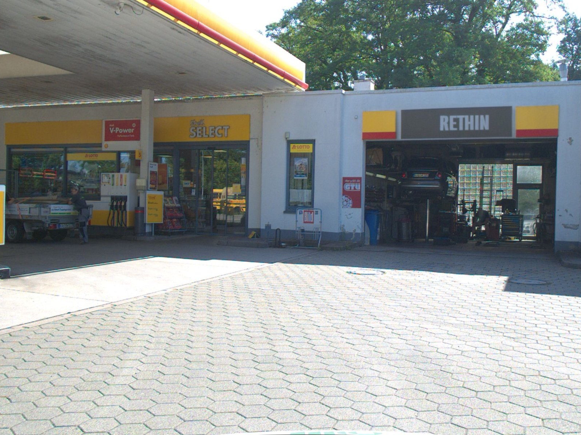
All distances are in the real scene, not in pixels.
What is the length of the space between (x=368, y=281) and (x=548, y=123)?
30.4ft

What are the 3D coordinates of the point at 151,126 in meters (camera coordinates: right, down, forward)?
(-4.50, -2.82, 19.17)

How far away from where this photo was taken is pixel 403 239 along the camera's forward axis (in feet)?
61.4

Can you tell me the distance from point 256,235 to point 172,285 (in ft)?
28.2

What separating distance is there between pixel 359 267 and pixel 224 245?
567 cm

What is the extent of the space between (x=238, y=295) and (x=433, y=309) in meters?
2.64

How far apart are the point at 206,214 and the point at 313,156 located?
6.34m

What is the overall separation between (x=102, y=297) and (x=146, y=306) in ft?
2.51

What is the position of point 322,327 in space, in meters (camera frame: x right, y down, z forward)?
(0.33, 1.10, 6.10)

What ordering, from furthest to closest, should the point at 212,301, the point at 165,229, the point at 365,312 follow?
the point at 165,229
the point at 212,301
the point at 365,312

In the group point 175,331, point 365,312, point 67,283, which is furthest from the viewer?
point 67,283

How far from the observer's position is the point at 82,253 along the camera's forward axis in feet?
42.3

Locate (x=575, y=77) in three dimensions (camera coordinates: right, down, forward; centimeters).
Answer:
(764, -359, 1553)

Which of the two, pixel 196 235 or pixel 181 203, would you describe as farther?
pixel 181 203

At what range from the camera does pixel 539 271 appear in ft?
35.0

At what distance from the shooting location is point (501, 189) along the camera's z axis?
24.7 meters

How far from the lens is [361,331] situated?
20.2 feet

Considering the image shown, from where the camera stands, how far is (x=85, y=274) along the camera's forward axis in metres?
9.84

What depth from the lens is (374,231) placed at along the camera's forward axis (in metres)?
18.4

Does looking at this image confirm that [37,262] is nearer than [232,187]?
Yes

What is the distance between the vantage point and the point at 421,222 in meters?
25.7

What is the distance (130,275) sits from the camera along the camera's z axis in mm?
9939

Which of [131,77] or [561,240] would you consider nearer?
[561,240]
